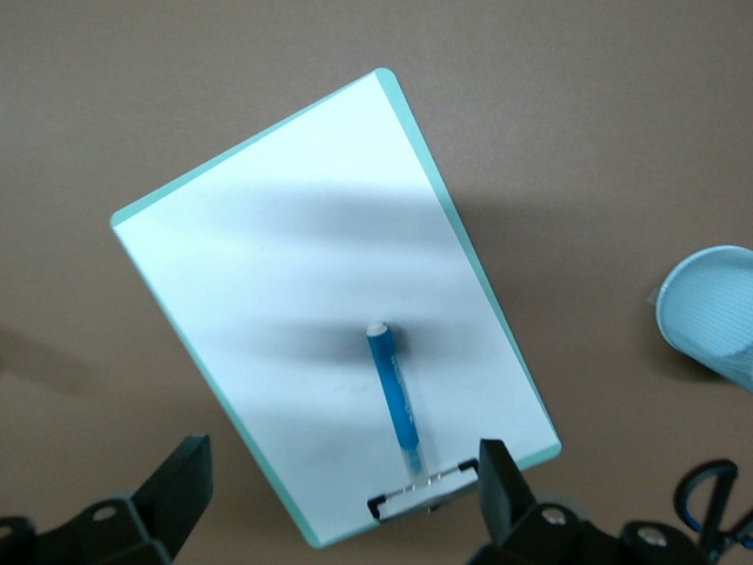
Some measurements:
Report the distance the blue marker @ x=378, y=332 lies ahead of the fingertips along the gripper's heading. 6.3 inches
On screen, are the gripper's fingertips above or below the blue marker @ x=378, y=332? below
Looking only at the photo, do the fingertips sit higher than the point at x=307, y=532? yes
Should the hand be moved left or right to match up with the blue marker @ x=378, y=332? right
